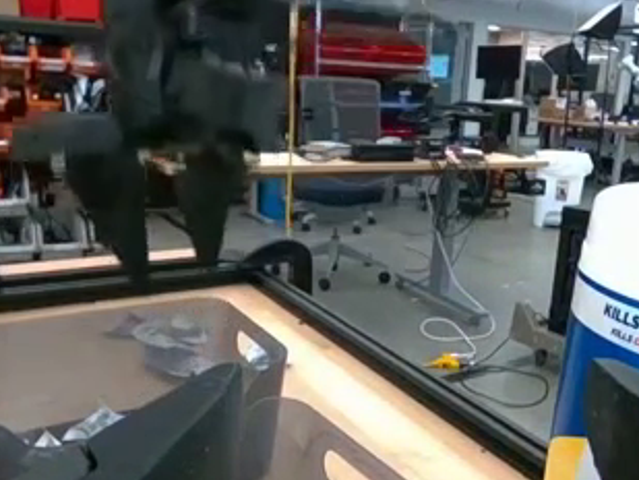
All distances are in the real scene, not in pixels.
<question>How far are the point at (480, 404) and the point at (404, 116) from each other? Tell me briefly.</question>
<answer>298 centimetres</answer>
<question>How far off is the point at (501, 9) from whoever took this picture? Tell me briefly.</question>
<answer>Depth: 516 centimetres.</answer>
<question>how much deeper in the frame is the point at (575, 85) than the point at (480, 404)
Tell me briefly.</question>
<answer>Roughly 398 centimetres.</answer>
<question>Work out whether the point at (505, 201) or the point at (404, 116) is the more distant one. Answer in a sentence.</question>
<answer>The point at (505, 201) is deeper.</answer>
<question>Which of these is closer to the viewer: the point at (379, 282) or the point at (526, 36)? Answer in a sentence.</question>
<answer>It's the point at (379, 282).</answer>
